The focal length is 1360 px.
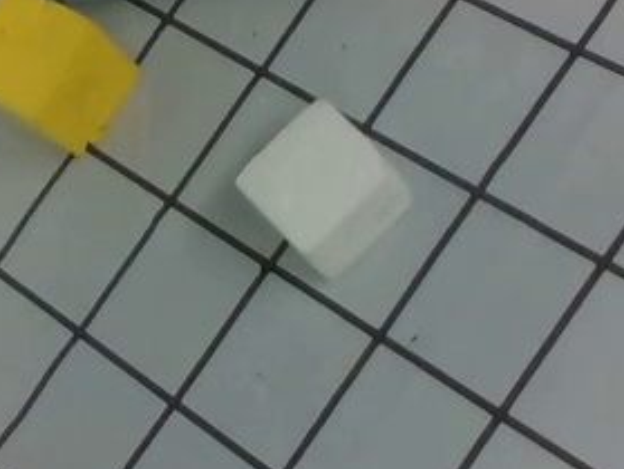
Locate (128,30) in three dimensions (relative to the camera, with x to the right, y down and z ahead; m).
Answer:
(-0.060, -0.067, 0.444)

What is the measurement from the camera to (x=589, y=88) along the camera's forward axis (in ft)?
1.261

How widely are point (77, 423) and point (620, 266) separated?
0.162 meters

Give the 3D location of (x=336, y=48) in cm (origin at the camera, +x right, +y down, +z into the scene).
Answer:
(0.7, -5.7, 41.5)

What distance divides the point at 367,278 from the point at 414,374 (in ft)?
0.104

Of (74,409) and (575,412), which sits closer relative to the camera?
(575,412)

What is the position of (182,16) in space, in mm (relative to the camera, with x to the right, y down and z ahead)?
(-42, -71, 439)

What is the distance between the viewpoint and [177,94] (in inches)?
16.87

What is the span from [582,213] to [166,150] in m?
0.130

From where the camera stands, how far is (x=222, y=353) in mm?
391

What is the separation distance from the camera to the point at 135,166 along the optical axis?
42.4 cm

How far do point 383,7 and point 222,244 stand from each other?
0.087 meters

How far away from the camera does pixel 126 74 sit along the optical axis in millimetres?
427

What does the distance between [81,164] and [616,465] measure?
190 millimetres

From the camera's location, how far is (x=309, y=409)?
377mm

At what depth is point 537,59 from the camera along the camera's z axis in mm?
393

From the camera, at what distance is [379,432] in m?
0.368

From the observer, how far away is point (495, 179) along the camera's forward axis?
0.383 m

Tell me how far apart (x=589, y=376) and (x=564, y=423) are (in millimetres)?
14
